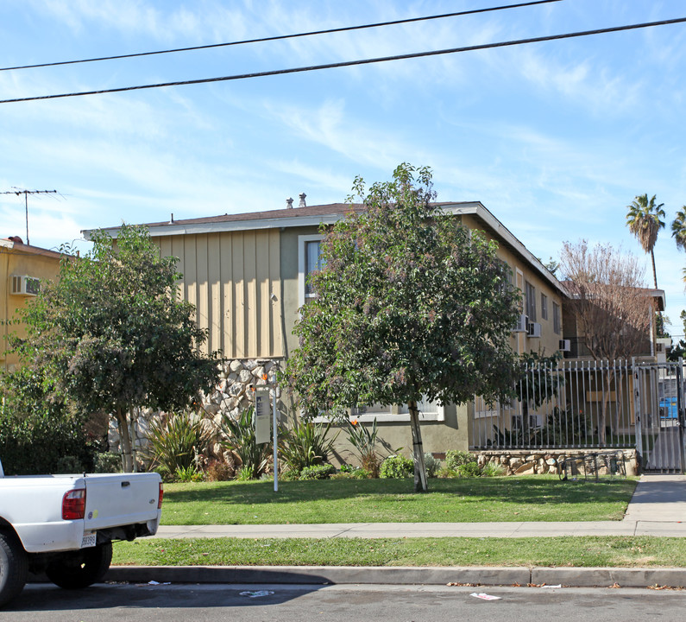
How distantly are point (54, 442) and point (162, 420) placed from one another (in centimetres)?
270

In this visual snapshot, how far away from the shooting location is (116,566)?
9.55 m

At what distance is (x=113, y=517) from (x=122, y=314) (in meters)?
8.15

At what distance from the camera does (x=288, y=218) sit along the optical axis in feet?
66.2

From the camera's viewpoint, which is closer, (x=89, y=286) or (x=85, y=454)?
(x=89, y=286)

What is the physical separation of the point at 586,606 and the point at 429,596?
151 cm

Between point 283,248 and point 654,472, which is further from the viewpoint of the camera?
point 283,248

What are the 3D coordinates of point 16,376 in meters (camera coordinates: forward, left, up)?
(16.02, 6.42, -1.28)

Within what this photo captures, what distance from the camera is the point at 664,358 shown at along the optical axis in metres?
37.1

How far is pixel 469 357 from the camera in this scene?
44.4ft

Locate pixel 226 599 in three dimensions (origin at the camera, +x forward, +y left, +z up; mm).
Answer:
(8203, 1174, -2900)

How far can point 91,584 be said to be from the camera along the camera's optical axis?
9.09 m

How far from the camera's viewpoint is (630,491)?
14164 mm

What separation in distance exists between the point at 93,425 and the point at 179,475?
19.3 ft

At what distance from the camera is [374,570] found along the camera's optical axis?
878 cm

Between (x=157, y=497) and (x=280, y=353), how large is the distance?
1168cm

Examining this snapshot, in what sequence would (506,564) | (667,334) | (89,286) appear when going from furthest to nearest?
(667,334) → (89,286) → (506,564)

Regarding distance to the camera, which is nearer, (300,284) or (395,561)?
(395,561)

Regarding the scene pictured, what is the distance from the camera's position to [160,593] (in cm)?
864

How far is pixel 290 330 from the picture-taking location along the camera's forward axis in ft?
67.4

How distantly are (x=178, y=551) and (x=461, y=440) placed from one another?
33.0 ft

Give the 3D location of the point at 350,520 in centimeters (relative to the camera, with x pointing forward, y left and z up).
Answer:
(1209, -12, -311)

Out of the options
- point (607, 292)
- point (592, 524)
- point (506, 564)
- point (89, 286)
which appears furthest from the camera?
point (607, 292)
